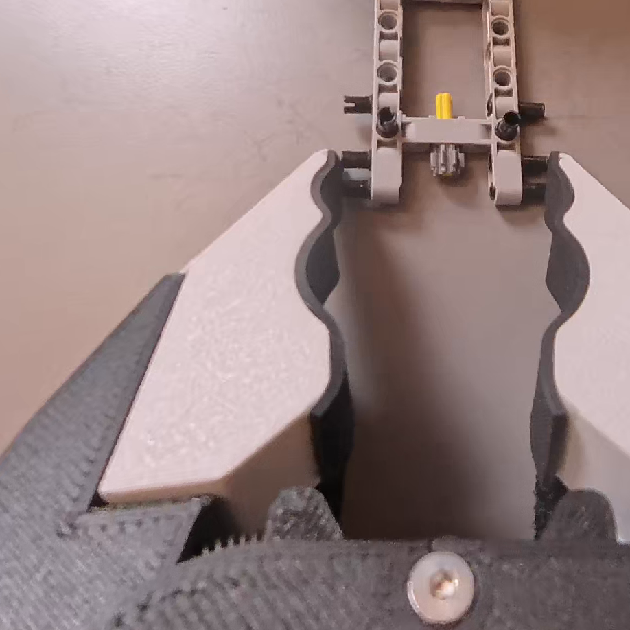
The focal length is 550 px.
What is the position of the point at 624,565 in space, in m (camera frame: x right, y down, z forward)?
(0.029, 0.023, 0.052)

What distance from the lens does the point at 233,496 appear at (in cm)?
7.1

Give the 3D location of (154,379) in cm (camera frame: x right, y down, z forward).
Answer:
(-2.0, 0.7, 8.4)

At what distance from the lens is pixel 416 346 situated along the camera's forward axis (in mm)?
145

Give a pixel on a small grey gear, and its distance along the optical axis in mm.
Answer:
(444, 162), 140 mm

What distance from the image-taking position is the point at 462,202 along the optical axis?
146 millimetres

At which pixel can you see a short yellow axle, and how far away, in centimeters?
(442, 105), 14.2 centimeters

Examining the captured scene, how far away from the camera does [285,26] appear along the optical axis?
160mm

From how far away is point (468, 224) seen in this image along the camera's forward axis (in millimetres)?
145

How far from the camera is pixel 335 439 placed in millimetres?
80

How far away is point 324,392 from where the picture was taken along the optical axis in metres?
0.077

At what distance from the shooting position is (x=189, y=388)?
0.082 m
